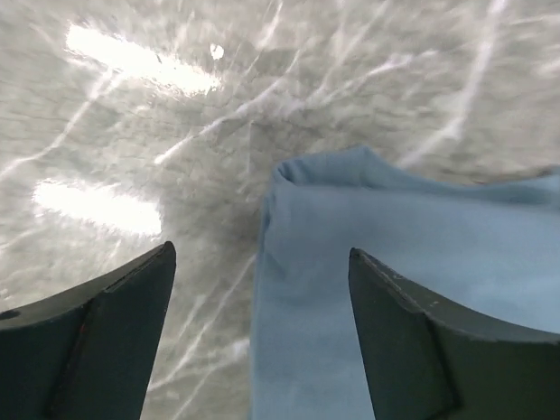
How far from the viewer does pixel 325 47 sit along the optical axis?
191 mm

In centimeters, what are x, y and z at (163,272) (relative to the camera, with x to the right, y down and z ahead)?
(-4.4, 2.3, 13.2)

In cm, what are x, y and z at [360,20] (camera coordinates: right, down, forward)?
(4.4, -10.2, 19.1)

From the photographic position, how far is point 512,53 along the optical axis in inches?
8.26

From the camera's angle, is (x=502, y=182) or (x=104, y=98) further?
(x=502, y=182)

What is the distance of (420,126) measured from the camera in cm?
21.2

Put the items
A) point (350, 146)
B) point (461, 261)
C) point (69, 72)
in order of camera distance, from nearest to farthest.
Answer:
point (69, 72) → point (350, 146) → point (461, 261)

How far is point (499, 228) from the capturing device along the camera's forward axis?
0.748 feet

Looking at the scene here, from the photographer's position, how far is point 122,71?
0.584ft

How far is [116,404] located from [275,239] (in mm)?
130

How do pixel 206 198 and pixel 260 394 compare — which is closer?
pixel 206 198

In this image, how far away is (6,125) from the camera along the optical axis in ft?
0.575

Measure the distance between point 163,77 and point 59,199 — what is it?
0.286 feet

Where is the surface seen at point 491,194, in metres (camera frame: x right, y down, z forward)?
(0.137, -0.010, 0.229)

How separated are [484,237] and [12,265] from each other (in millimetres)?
285

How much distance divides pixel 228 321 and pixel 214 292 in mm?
23

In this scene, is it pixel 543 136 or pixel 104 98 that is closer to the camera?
pixel 104 98

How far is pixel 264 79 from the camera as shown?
19.1cm

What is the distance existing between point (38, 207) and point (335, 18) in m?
0.190

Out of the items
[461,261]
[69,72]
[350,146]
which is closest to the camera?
[69,72]

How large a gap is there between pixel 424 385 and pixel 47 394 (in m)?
0.076

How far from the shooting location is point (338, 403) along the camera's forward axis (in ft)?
0.810

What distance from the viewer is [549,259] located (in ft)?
0.775
